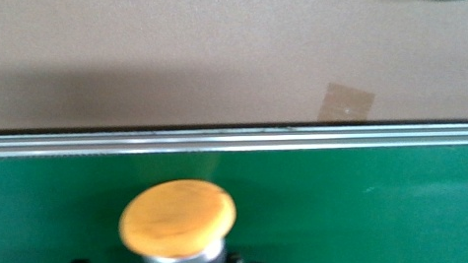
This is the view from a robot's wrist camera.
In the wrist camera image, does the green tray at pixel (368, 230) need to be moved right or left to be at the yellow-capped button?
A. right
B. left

B

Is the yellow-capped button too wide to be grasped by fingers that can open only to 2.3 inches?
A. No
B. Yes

A

